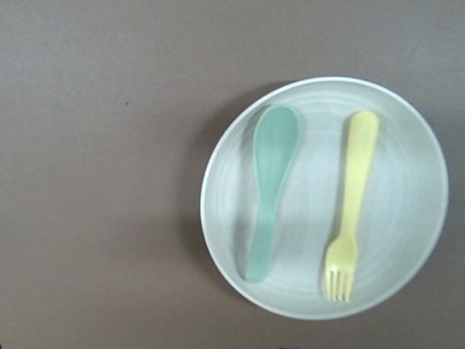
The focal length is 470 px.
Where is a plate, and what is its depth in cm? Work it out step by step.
Pixel: (405, 195)
Opposite edges: (201, 198), (447, 198)
Size in the image = 447 - 201 = 246 px
Actual size ≈ 20.1 cm
Distance = focal length · actual size / size in the image = 470 · 20.1 / 246 = 38.4 cm
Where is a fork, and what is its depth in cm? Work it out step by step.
Pixel: (341, 258)
Opposite edges: (333, 300), (367, 111)
Size in the image = √((367 - 333)² + (300 - 111)²) = 192 px
Actual size ≈ 16.4 cm
Distance = focal length · actual size / size in the image = 470 · 16.4 / 192 = 40.1 cm
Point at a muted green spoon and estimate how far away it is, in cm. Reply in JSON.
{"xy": [277, 131], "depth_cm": 37.0}
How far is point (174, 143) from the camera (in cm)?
38.7
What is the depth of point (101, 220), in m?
0.398
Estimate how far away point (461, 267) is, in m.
0.415
